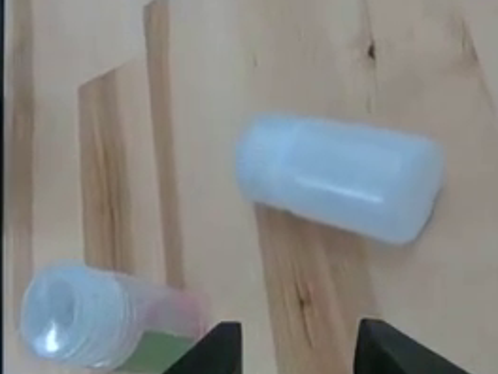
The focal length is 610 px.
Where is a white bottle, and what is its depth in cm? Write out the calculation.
Location: (351, 174)
Opposite edges: (239, 142), (435, 198)
Size in pixels = √((435 - 239)² + (198 - 142)²) = 204 px
Physical size ≈ 6.6 cm
Depth = focal length × physical size / size in pixels = 610 × 6.6 / 204 = 19.7 cm
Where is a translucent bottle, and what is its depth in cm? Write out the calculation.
Location: (108, 322)
Opposite edges: (102, 367), (122, 274)
Size in pixels = √((122 - 102)² + (367 - 274)²) = 95 px
Physical size ≈ 3.0 cm
Depth = focal length × physical size / size in pixels = 610 × 3.0 / 95 = 19.3 cm
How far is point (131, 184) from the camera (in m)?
0.269
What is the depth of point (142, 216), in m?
0.262
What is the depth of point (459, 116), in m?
0.201
